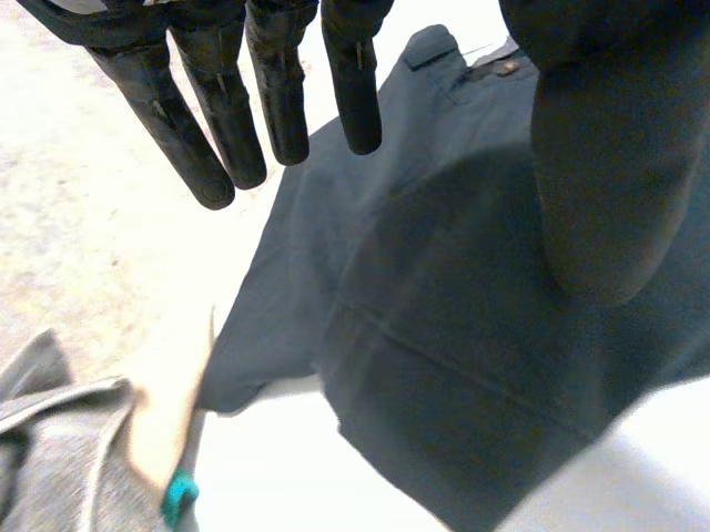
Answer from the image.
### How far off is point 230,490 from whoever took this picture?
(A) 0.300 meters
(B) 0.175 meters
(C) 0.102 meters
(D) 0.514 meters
A

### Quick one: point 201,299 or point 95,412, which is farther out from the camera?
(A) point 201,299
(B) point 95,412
A

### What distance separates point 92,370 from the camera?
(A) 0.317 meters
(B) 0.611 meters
B

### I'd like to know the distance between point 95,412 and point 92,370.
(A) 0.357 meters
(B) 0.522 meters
A

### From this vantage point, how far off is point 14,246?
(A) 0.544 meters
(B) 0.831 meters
A

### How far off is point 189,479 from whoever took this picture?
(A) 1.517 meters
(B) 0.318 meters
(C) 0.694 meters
B

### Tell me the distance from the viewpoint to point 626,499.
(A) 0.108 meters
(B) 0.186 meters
B

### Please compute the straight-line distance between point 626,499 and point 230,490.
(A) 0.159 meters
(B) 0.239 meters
B

